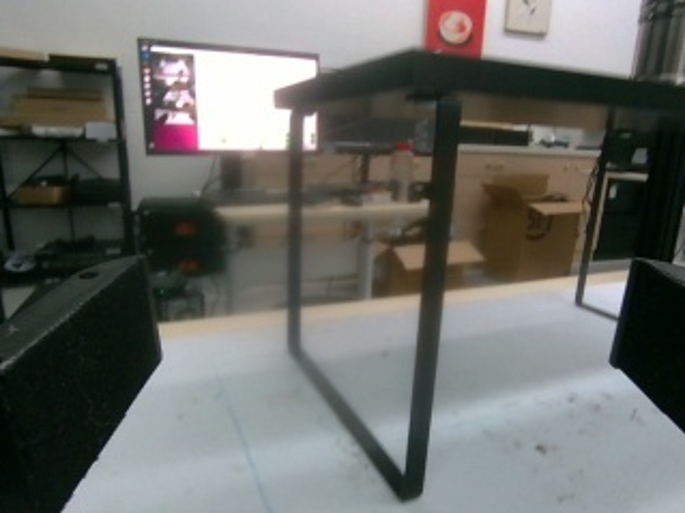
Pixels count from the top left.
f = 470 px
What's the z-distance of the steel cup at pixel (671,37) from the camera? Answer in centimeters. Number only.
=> 31.9
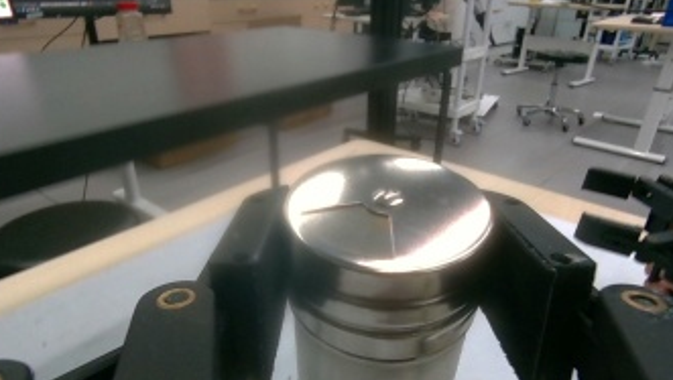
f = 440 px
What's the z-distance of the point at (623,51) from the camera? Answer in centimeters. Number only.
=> 549.2
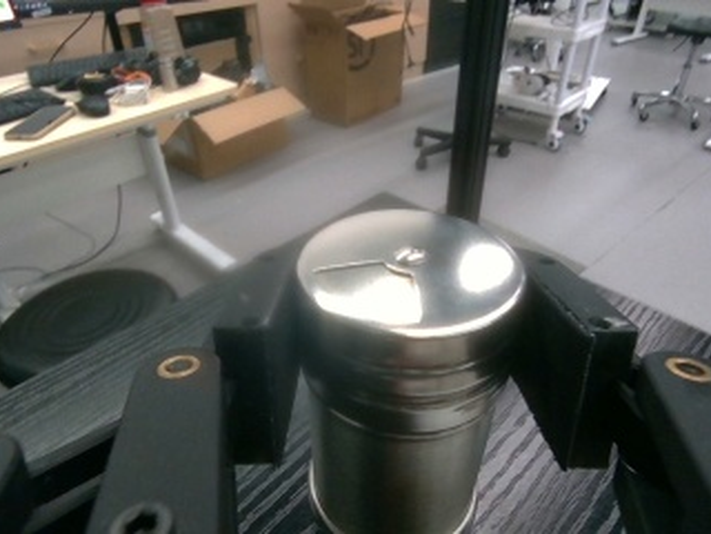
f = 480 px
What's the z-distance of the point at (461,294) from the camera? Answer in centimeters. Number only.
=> 7.0
